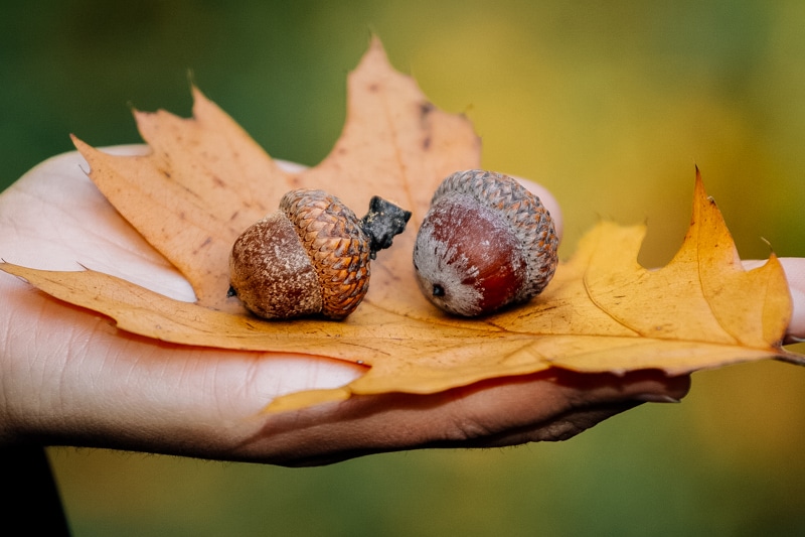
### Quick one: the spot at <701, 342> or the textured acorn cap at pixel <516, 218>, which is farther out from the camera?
The textured acorn cap at pixel <516, 218>.

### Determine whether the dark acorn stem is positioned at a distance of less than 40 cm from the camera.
Yes.

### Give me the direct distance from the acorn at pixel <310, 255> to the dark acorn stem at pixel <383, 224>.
About 1.8 cm.

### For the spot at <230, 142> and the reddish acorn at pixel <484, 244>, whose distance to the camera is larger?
The spot at <230, 142>.

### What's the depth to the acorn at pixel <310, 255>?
About 20.7 cm.

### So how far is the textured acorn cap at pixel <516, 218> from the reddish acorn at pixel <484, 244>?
About 0.9 cm.

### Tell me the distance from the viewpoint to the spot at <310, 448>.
About 19.7 cm.

